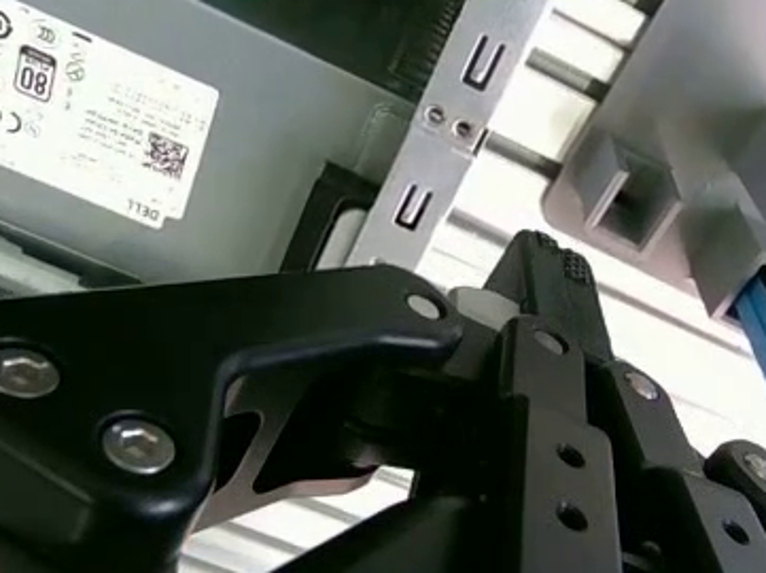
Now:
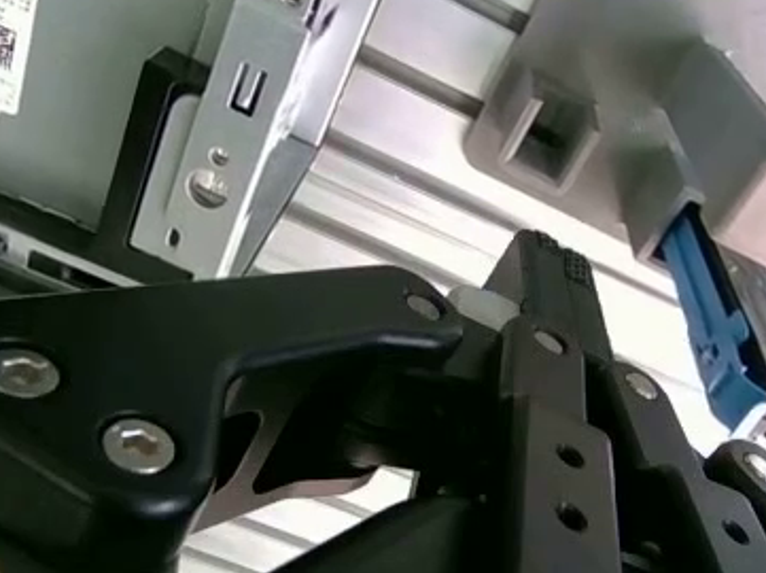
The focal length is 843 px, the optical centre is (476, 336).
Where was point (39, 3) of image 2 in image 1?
[213, 122]
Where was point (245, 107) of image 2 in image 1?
[408, 222]
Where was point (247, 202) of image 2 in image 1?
hidden
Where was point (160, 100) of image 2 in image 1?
[327, 214]
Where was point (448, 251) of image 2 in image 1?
hidden
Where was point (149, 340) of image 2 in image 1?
on the gripper
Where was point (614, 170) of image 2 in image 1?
[683, 228]
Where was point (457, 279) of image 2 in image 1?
hidden
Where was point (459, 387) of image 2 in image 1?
on the gripper
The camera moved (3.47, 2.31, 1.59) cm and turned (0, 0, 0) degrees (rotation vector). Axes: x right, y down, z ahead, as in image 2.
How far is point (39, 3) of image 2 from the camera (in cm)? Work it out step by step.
Same point in image 1: (213, 122)
Lens distortion: small
With the camera's turn undone = (213, 122) rotated by (0, 0, 0) degrees = (213, 122)
Shift in x = 213 − 39 = 174 px
Pixels from centre = 213 − 476 = -263 px
Depth = (focal length × move right − pixels from centre × move ahead) / shift = (843 × 3.47 − (-263) × 1.59) / 174 = (2925.21 − (-418.17)) / 174 = 3343.38 / 174 = 19.2 cm
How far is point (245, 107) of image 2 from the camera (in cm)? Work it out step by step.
Same point in image 1: (408, 222)
Lens distortion: small
With the camera's turn undone = (408, 222) rotated by (0, 0, 0) degrees = (408, 222)
Shift in x = 408 − 245 = 163 px
Pixels from centre = 408 − 476 = -68 px
Depth = (focal length × move right − pixels from centre × move ahead) / shift = (843 × 3.47 − (-68) × 1.59) / 163 = (2925.21 − (-108.12)) / 163 = 3033.33 / 163 = 18.6 cm
